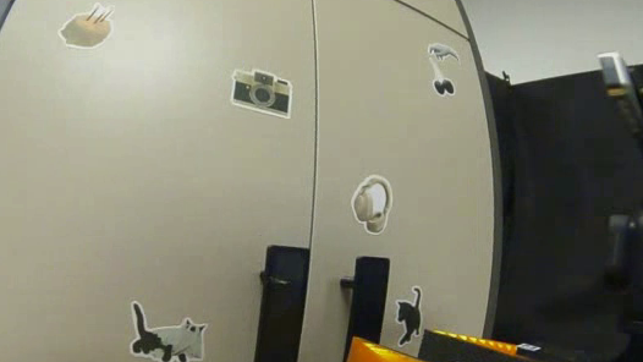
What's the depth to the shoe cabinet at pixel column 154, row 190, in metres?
roughly 0.232 m

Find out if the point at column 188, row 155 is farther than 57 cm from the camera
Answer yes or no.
no

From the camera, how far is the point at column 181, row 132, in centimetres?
roughly 25.0 cm

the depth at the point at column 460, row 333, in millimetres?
roughly 362 mm

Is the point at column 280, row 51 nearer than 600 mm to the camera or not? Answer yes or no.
yes

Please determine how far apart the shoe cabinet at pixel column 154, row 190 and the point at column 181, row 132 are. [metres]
roughly 0.049 m

